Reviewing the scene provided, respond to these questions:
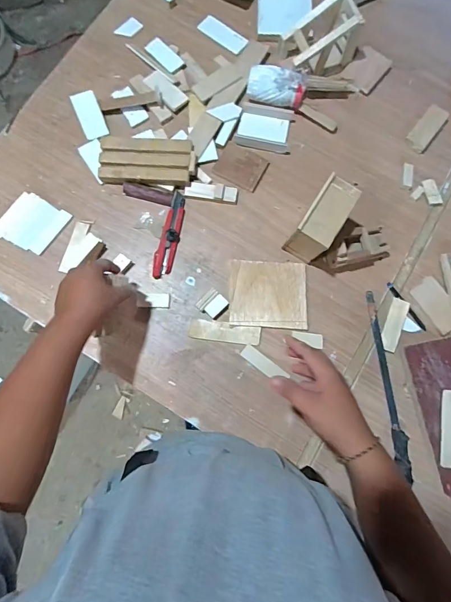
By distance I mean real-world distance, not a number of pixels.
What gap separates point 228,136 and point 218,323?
0.357 m

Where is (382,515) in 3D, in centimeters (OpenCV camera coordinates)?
(15.5, 21.1, 37.5)

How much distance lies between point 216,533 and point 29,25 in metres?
2.008

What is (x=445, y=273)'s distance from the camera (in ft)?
2.148

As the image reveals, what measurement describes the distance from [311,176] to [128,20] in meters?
0.500

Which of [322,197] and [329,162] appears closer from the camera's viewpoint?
[322,197]

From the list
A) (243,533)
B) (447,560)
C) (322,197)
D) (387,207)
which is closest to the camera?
(243,533)

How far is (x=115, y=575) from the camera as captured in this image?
21.9 cm

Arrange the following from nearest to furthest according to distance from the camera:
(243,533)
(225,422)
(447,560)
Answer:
(243,533)
(447,560)
(225,422)

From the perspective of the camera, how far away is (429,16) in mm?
763

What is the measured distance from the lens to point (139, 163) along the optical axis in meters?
0.657

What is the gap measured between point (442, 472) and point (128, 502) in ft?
1.710

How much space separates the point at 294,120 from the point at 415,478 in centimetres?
66.5

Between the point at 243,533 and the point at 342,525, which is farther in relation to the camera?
the point at 342,525

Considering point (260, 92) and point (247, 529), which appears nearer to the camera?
point (247, 529)

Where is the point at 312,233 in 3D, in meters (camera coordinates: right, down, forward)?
(0.130, -0.101, 0.547)

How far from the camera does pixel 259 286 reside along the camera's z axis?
0.647 meters

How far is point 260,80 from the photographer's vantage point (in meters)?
0.669

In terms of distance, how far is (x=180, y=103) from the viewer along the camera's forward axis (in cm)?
69.4

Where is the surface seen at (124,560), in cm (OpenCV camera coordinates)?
(-6.2, 15.7, 23.1)

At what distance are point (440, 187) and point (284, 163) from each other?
305mm

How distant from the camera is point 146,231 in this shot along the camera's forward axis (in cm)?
66.3

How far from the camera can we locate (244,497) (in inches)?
12.70
